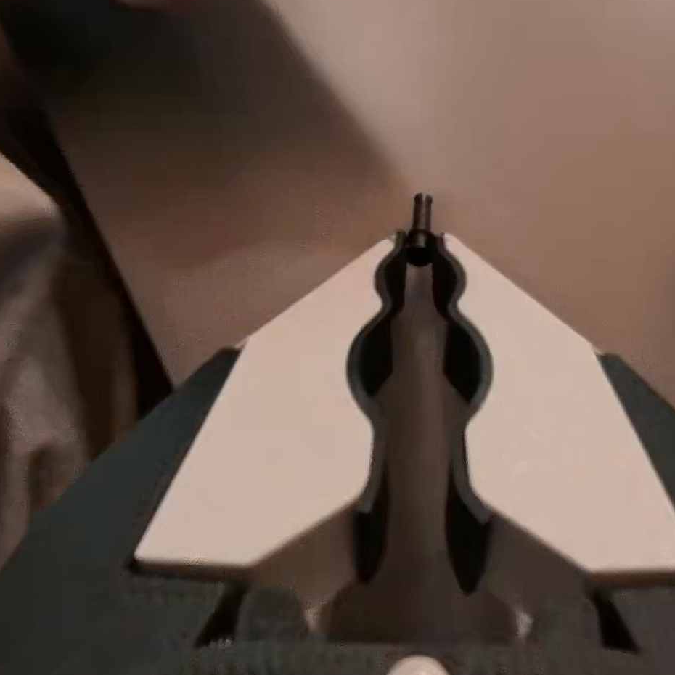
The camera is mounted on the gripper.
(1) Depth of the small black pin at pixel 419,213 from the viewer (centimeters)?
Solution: 15.6 cm
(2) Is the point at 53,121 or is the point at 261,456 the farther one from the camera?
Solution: the point at 53,121
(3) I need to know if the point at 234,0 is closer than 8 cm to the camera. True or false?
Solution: false
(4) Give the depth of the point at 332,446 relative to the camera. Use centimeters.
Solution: 8.0 cm
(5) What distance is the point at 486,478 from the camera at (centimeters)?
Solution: 7.3 cm
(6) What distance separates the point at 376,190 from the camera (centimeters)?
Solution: 17.1 cm
